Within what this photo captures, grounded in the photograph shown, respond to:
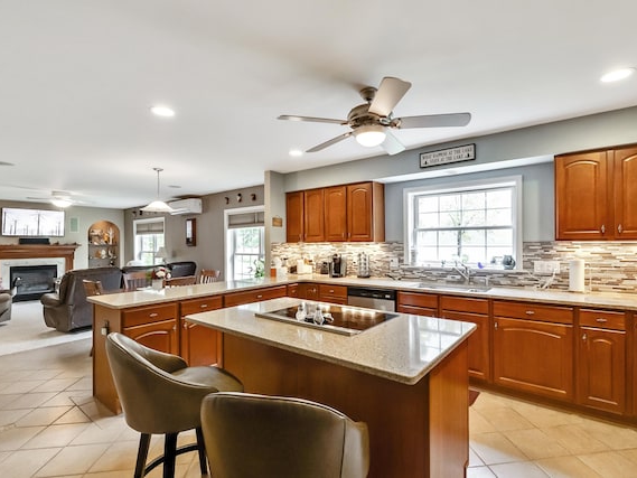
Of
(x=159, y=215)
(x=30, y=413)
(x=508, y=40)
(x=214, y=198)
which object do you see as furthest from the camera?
(x=159, y=215)

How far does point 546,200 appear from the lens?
318 cm

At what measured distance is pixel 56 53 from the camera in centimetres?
193

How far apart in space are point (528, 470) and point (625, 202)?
7.17 feet

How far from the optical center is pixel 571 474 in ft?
6.20

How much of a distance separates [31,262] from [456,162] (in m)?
9.82

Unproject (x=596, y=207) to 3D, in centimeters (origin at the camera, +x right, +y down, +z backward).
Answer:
(236, -27, -267)

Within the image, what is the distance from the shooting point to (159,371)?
1.43 m

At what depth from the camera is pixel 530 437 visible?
89.0 inches

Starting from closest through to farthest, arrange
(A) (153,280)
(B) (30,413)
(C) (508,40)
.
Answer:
(C) (508,40), (B) (30,413), (A) (153,280)

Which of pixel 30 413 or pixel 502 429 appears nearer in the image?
pixel 502 429

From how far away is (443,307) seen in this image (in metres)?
3.15

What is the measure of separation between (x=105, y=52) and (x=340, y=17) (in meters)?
1.35

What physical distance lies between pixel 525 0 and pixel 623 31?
672 millimetres

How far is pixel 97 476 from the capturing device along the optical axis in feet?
6.62

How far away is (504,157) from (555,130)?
0.45m

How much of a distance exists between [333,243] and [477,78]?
9.82 ft

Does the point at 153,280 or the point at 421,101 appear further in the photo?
the point at 153,280

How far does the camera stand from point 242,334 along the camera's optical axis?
175 centimetres

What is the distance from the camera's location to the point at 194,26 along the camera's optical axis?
1.67 metres

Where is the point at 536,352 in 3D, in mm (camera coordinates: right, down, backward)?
(1837, 950, -2662)

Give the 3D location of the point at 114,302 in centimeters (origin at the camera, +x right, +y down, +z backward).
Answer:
(-164, 52, -272)

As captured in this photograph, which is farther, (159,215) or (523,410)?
(159,215)
